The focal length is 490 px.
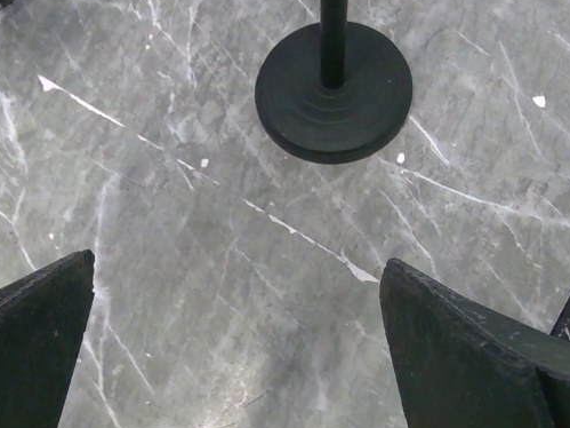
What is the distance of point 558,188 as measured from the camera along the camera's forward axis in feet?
1.11

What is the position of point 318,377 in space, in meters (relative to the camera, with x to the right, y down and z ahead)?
(0.020, 0.103, 0.315)

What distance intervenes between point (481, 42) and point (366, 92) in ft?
0.33

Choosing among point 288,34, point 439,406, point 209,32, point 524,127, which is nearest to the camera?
point 439,406

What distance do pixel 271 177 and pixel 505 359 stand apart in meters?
0.29

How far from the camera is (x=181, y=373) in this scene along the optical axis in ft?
1.06

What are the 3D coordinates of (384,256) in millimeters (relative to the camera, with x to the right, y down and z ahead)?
(66, 29, 334)

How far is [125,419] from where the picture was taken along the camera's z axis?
317 mm

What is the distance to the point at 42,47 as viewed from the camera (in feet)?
1.37

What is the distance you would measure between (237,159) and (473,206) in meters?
0.17

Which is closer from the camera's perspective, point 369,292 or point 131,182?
point 369,292

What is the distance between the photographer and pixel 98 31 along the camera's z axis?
41.6cm

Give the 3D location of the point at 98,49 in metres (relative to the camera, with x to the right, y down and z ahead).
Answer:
(-0.160, -0.140, 0.411)

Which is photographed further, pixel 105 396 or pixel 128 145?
pixel 128 145

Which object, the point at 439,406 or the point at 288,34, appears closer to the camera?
the point at 439,406

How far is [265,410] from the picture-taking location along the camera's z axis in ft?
1.02

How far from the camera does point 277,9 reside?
1.328ft

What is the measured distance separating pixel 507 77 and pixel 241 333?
10.39 inches

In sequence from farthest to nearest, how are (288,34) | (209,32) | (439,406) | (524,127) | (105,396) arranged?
(209,32) → (288,34) → (524,127) → (105,396) → (439,406)

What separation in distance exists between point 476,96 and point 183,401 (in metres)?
0.29

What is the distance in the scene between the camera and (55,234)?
362 millimetres

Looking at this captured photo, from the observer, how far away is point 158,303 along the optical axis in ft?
1.11

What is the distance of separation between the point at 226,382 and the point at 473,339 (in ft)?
0.84
